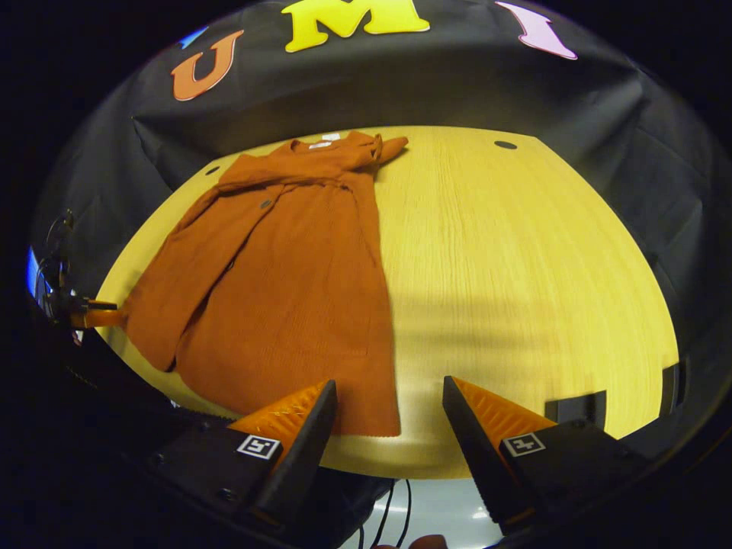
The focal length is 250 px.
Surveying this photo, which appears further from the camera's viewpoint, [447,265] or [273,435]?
[447,265]

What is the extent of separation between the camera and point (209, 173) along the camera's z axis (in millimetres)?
565

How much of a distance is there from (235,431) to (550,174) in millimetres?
538

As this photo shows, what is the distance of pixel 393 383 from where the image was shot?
15.9cm

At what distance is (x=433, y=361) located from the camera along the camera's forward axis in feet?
0.546

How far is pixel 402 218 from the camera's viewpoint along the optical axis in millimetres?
275

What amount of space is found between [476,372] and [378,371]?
73 millimetres

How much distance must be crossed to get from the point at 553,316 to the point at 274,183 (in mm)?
424

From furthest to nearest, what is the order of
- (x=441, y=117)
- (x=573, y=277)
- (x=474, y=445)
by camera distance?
(x=441, y=117) > (x=573, y=277) > (x=474, y=445)

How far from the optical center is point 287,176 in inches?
13.61

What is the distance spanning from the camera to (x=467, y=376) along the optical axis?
15.4 cm

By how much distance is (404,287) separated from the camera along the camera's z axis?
0.213 metres

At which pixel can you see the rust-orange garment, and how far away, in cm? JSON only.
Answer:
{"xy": [283, 282], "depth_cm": 23.3}

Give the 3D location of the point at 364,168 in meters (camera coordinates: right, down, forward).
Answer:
(-0.006, -0.174, 0.322)

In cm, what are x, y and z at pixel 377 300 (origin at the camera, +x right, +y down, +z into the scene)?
(0.9, 2.5, 20.5)

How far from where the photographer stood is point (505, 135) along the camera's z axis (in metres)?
0.454

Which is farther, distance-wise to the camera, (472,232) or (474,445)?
(472,232)

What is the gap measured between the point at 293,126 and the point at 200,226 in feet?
1.495
